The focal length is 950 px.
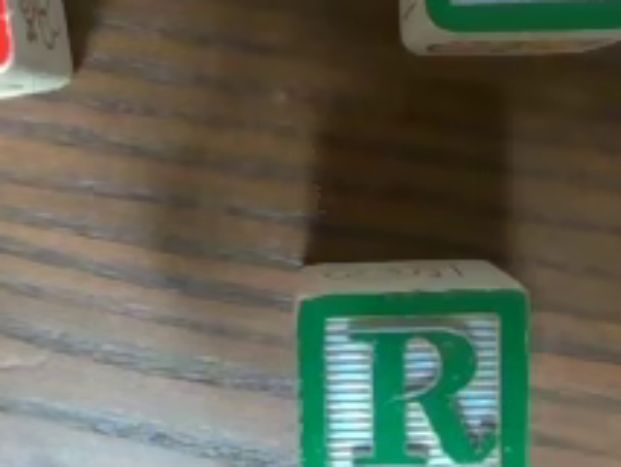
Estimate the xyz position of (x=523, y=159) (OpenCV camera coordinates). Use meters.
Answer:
(0.033, -0.011, 0.150)

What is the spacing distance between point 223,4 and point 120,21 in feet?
0.053

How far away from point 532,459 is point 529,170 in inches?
1.83

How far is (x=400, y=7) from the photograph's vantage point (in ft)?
0.480

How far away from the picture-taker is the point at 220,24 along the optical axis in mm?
148

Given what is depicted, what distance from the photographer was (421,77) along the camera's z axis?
0.488 ft

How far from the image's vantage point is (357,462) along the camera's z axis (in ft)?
0.404

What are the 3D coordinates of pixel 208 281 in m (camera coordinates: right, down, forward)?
(-0.017, 0.008, 0.152)

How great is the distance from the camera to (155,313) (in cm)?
15.2

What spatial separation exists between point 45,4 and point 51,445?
0.070m

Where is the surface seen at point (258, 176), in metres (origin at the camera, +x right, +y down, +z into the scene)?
(-0.009, -0.009, 0.150)

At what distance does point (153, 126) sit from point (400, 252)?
44 mm

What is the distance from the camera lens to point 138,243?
15.1 centimetres

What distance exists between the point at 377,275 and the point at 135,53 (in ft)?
0.170

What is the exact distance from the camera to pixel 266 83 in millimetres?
149

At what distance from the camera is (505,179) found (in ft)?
0.492

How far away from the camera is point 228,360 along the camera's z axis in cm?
15.3

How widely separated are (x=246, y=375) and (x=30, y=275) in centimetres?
3.8
